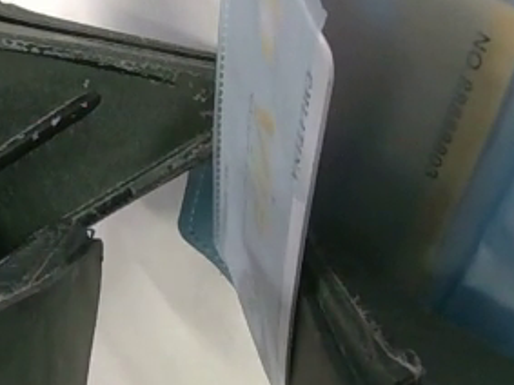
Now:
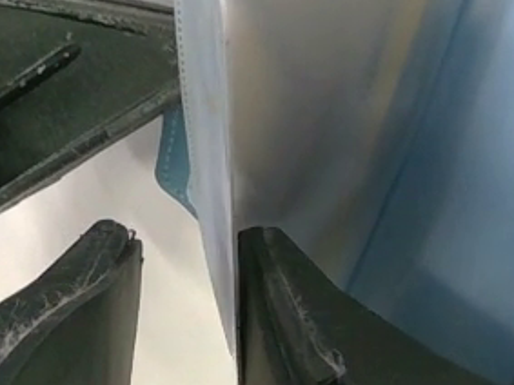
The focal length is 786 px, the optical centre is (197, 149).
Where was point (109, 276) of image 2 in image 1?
on the gripper
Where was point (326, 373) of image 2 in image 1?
on the gripper
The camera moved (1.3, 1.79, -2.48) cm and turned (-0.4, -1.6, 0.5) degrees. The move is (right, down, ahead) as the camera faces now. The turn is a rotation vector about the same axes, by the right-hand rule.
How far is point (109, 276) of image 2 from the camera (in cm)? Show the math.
In image 1: it moves with the camera, so can't triangulate
Depth by eye ≈ 11.2 cm
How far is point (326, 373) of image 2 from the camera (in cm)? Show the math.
In image 1: it moves with the camera, so can't triangulate
Depth by eye ≈ 7.7 cm
